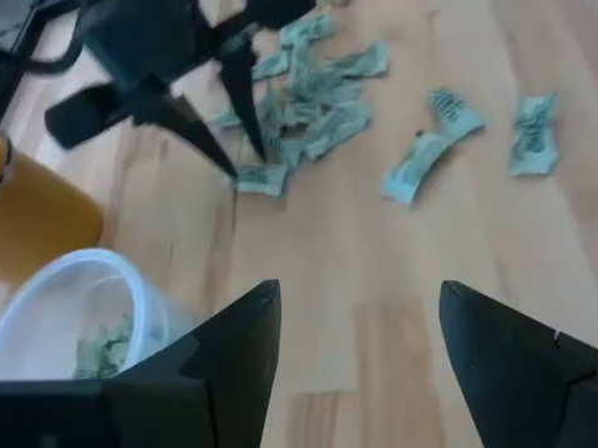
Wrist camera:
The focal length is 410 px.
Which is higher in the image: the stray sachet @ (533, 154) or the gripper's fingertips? the stray sachet @ (533, 154)
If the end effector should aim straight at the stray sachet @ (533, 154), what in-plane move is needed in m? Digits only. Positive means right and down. (+0.120, -0.013)
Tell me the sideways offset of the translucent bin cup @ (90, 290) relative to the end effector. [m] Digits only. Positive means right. -0.151
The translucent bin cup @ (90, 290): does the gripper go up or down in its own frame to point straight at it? down
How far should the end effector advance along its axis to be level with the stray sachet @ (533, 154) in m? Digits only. 0.155
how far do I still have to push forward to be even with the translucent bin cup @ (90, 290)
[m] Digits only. 0.115
